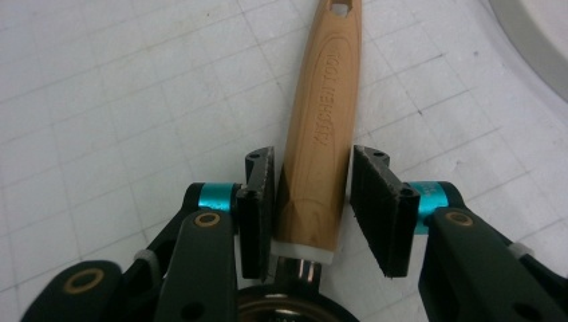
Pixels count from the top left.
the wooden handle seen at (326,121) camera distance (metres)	0.09
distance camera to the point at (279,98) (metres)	0.12
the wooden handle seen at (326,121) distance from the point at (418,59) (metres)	0.07
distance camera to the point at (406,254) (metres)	0.07
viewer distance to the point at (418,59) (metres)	0.13
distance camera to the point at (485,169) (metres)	0.11
